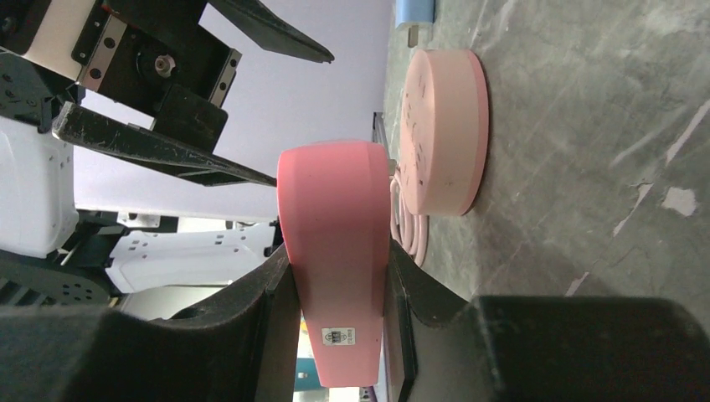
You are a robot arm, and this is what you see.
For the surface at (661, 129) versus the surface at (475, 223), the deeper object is the surface at (475, 223).
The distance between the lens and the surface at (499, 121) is 17 cm.
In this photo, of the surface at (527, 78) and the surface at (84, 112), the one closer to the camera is the surface at (527, 78).
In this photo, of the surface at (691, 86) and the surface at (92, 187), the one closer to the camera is the surface at (691, 86).
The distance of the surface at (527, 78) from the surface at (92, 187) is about 92 cm.
